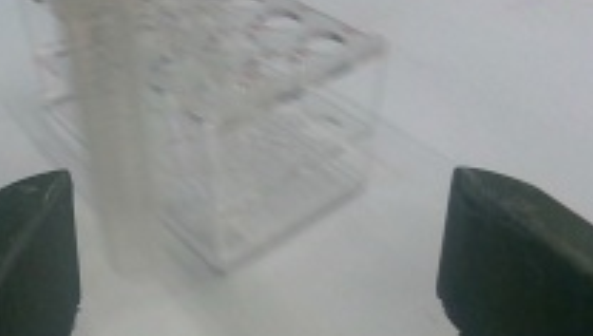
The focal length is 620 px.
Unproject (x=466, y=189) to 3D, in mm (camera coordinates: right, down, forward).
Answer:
(25, 3, 98)

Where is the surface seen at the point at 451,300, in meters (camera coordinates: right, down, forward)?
(0.024, 0.021, 0.101)

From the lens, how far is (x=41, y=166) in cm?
28.3

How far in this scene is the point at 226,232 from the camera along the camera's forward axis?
0.247m

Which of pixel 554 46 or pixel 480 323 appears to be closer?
pixel 480 323

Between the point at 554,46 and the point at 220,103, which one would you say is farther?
the point at 554,46

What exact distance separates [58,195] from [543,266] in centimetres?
6.7

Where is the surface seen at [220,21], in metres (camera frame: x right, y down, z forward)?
(-0.031, -0.058, 0.251)

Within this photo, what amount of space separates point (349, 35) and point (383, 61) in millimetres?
127

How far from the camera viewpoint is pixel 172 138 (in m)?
0.233

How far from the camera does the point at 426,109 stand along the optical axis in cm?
32.8

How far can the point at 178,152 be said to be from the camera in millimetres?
233

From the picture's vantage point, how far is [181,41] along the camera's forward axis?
235 millimetres

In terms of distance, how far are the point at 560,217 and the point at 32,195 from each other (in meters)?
0.074

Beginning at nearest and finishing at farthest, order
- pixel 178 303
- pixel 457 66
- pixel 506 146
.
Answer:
1. pixel 178 303
2. pixel 506 146
3. pixel 457 66

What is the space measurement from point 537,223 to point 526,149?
0.233 m

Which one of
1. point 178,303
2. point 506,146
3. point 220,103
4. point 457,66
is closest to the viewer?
point 220,103

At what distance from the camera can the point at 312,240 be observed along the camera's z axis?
0.836 feet

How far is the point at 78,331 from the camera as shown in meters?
0.213

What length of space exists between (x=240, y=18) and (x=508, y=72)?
0.171 m

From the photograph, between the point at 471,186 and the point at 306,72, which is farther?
the point at 306,72

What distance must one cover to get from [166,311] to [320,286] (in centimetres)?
5.9

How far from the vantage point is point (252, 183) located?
23.4 centimetres
